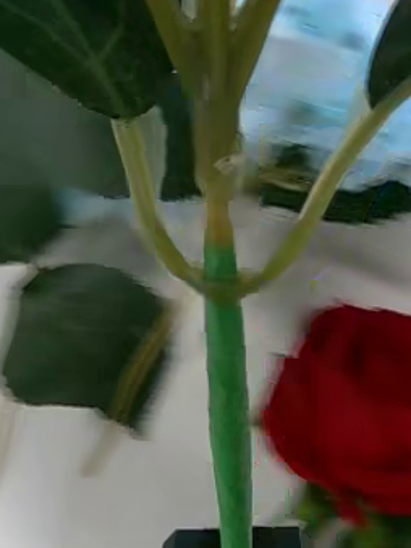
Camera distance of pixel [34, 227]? ~303 mm.
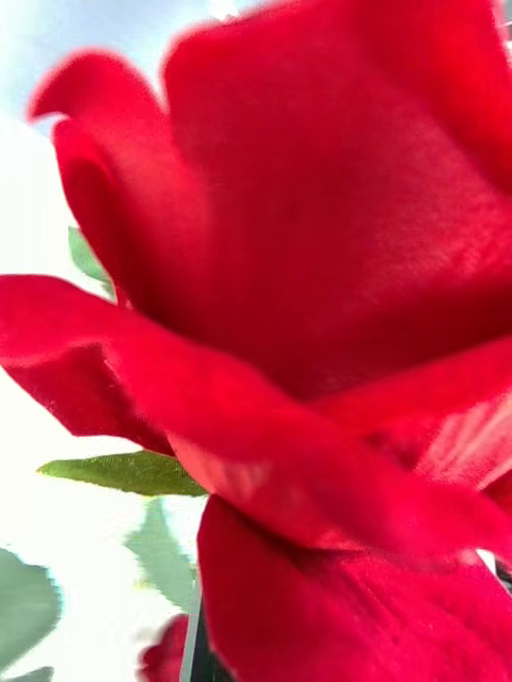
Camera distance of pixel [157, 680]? ~324 mm.
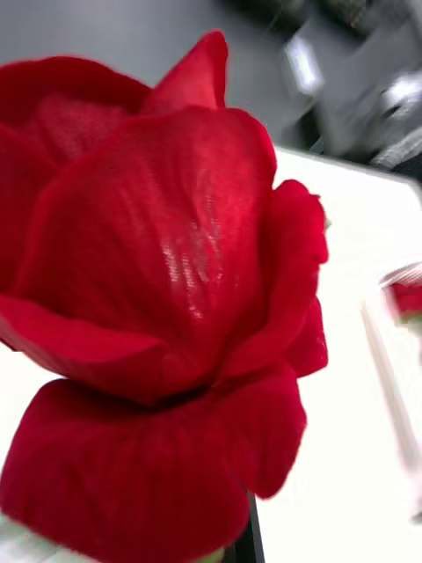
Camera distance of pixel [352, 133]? ~2219 mm.
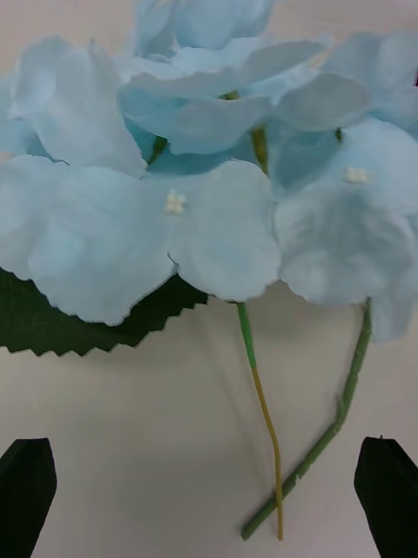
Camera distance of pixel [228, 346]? ~192 mm.
